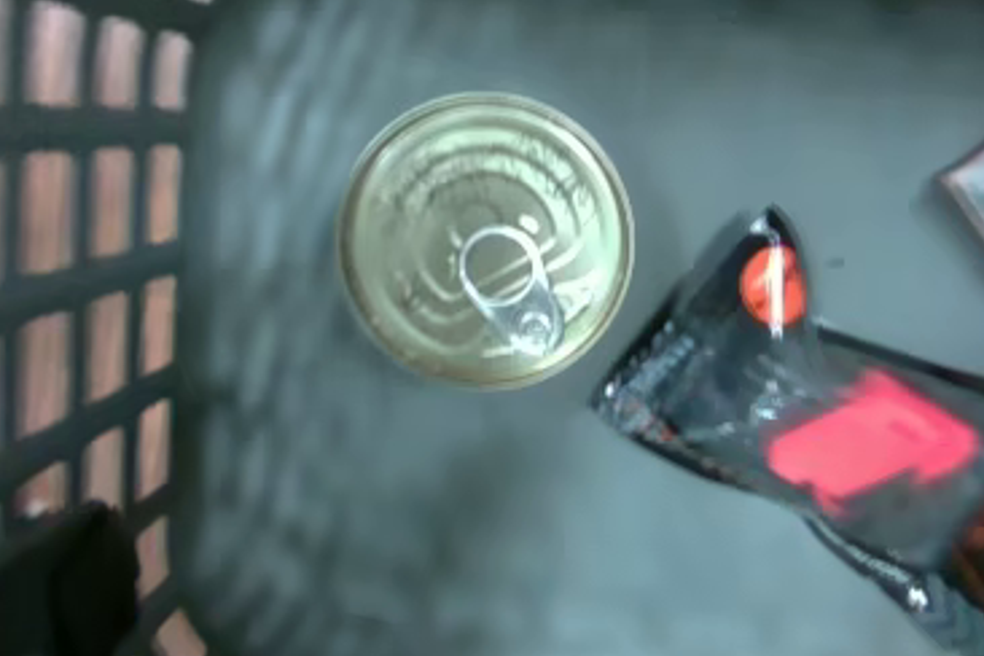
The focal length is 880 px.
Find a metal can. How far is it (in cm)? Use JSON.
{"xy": [485, 219], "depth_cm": 22.2}
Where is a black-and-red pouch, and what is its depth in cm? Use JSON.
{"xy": [902, 447], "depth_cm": 24.5}
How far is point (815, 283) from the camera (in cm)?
25.5
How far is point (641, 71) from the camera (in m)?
0.247
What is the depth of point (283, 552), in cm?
26.5
